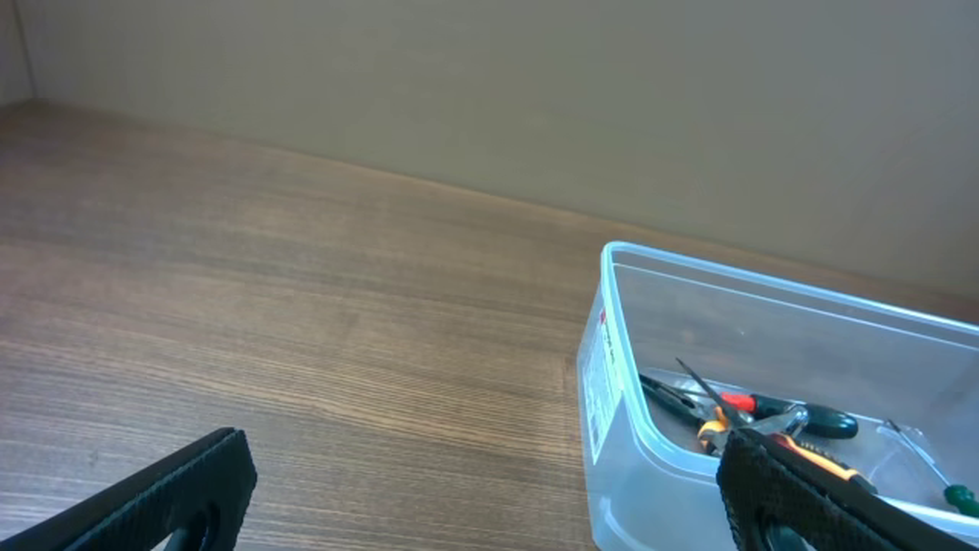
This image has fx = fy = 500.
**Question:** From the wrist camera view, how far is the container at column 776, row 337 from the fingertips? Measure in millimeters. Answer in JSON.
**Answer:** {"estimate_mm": 336}

